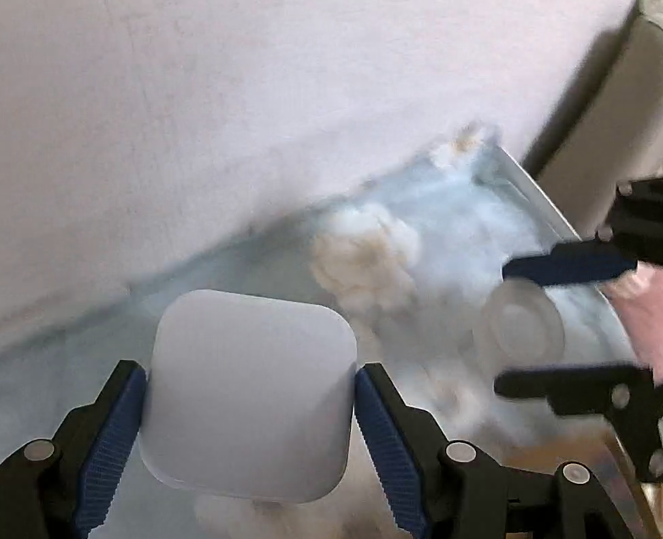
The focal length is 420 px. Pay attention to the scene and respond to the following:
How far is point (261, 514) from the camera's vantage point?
0.23 metres

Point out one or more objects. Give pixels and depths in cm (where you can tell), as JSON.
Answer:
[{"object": "white rounded-square box", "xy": [247, 391], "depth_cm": 11.1}, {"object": "ring", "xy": [516, 319]}]

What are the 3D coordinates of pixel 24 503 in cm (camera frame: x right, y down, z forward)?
(-5.1, 4.0, 4.9)

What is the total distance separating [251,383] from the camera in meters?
0.11

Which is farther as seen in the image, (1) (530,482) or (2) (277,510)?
(2) (277,510)

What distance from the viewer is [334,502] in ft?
0.80

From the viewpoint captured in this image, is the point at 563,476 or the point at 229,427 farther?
the point at 229,427

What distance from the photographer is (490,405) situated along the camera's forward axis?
296 millimetres

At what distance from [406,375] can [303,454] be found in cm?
19.6

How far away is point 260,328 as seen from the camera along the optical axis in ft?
0.39

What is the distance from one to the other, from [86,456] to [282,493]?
6.1 cm

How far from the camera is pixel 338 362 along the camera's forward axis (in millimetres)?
119

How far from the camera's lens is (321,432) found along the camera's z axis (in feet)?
0.37

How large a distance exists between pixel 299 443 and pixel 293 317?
0.04 metres

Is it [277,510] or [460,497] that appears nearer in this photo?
[460,497]

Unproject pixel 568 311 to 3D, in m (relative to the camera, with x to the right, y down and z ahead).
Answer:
(0.233, 0.036, 0.361)

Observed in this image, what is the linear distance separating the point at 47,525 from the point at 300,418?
0.241 feet

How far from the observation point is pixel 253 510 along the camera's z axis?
0.773ft
